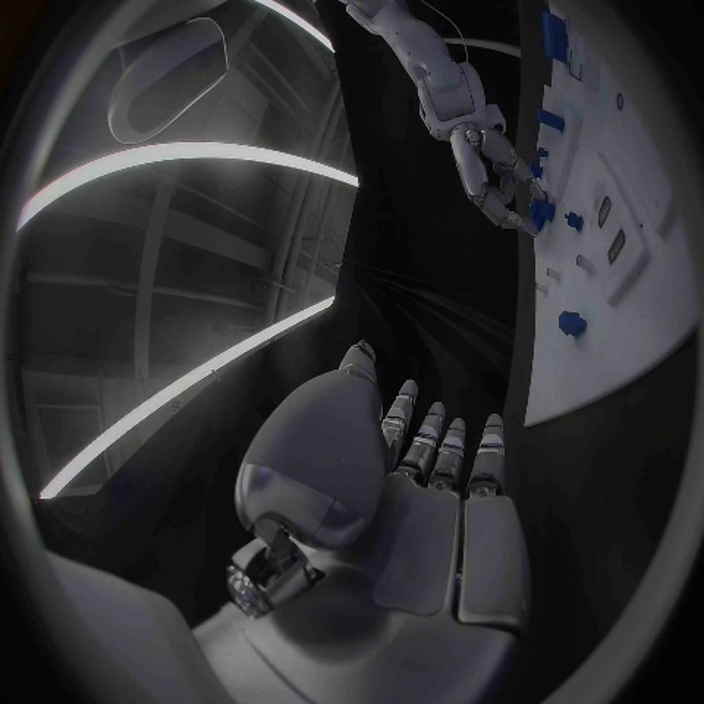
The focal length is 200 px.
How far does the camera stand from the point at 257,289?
226.8cm

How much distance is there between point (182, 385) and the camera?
1.050m

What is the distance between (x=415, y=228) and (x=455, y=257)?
11.80 inches

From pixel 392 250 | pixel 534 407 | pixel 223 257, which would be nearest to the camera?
pixel 534 407

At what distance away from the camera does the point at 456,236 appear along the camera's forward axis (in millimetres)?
1019

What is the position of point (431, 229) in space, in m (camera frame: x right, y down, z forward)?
(0.468, -0.610, 1.101)

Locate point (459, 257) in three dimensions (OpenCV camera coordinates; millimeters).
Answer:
(599, -443, 1021)

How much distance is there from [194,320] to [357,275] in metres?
1.780

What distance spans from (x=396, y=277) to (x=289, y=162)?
113.8 centimetres

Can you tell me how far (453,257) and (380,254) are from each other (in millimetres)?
484

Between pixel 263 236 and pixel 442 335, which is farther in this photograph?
pixel 263 236

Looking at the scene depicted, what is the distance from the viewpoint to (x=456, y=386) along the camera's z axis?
2.657 feet

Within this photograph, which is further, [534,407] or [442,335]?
[442,335]

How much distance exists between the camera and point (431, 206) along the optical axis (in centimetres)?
108.1

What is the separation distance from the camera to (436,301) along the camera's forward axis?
3.446 ft

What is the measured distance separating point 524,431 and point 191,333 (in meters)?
2.516

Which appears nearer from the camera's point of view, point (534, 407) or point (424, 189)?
point (534, 407)

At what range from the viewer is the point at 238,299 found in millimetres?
2089

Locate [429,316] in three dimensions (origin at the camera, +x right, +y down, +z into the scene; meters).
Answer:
(0.389, -0.159, 1.023)

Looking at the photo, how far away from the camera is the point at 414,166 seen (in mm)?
1044

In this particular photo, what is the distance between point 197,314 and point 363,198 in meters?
1.891

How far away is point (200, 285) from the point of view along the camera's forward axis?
1664mm

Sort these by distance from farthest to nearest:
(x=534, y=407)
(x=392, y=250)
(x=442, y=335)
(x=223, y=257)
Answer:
(x=223, y=257) > (x=392, y=250) > (x=442, y=335) > (x=534, y=407)
